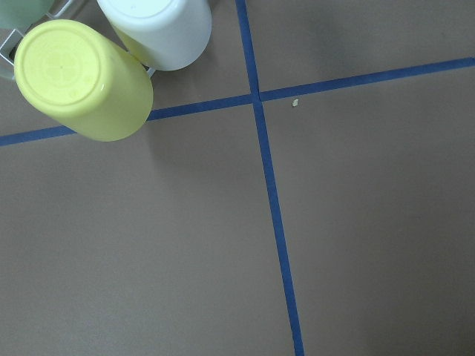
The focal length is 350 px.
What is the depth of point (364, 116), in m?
0.363
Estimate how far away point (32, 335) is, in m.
0.365
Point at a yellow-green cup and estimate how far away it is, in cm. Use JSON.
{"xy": [73, 74], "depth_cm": 19.9}
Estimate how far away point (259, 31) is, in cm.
35.6
